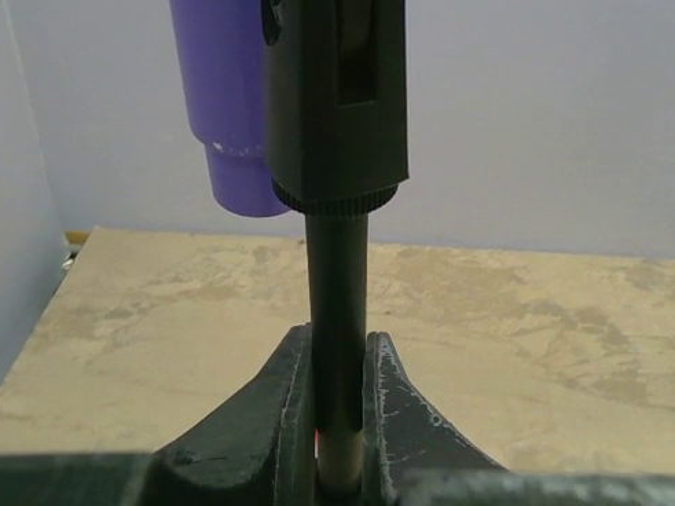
Taking 300mm as the threshold, is the point at <91, 321> beyond it from the camera? (yes/no)
yes
Does the camera see the point at <469, 407> at a greater distance than the point at <277, 316>? (yes/no)
no
Which one is deeper in the image, the point at <439, 116> or the point at <275, 396>?
the point at <439, 116>
What is the depth value of the point at <74, 17>?
about 433mm
Where along the depth axis is the point at <190, 272>, counting from the camera?
about 493mm
